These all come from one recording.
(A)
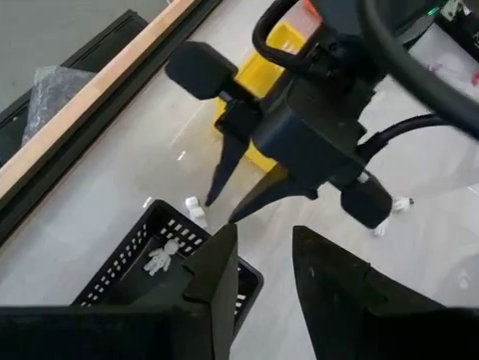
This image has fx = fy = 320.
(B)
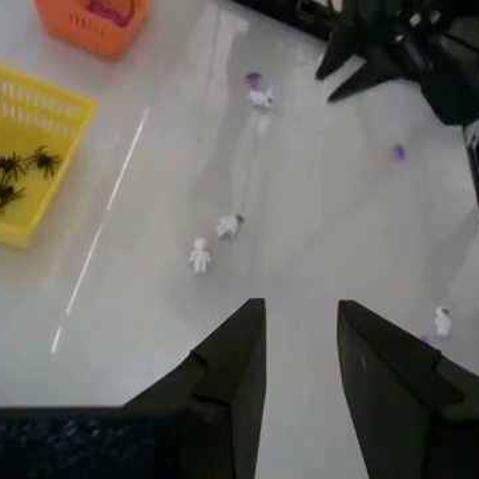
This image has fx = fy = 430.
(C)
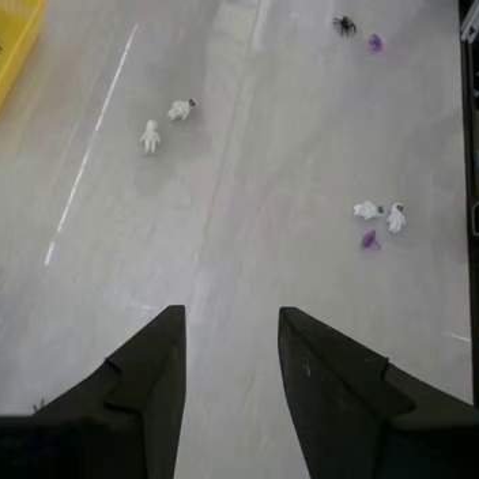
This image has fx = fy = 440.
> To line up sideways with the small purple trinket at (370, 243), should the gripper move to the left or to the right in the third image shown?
Right.
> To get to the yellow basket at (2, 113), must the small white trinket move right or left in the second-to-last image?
Left.
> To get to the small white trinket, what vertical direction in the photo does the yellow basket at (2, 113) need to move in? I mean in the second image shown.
Down.
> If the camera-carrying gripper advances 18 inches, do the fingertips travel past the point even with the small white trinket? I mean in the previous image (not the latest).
Yes.
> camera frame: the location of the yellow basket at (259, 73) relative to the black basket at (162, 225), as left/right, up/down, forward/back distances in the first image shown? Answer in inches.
3.6 inches to the right, 6.6 inches up, 4.7 inches forward.
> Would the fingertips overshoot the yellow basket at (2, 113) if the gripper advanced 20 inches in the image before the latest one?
Yes.
